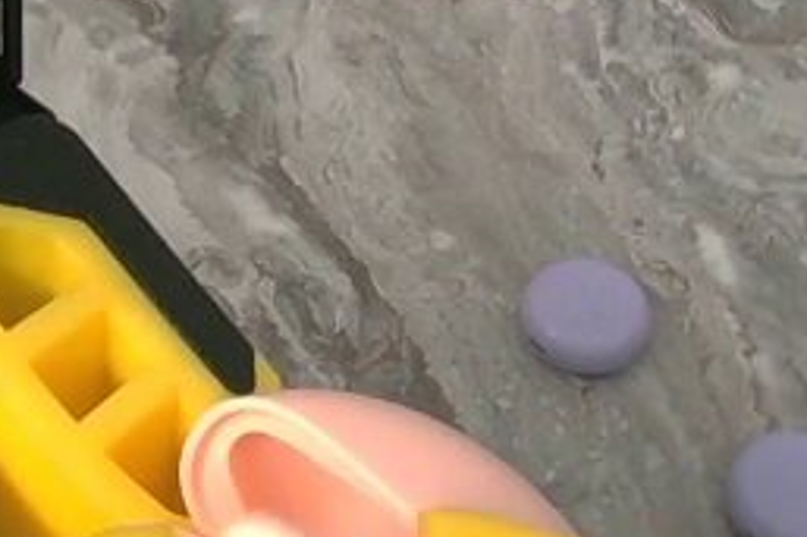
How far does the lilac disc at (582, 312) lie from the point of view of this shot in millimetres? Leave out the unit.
474
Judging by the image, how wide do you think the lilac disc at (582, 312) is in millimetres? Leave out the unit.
49
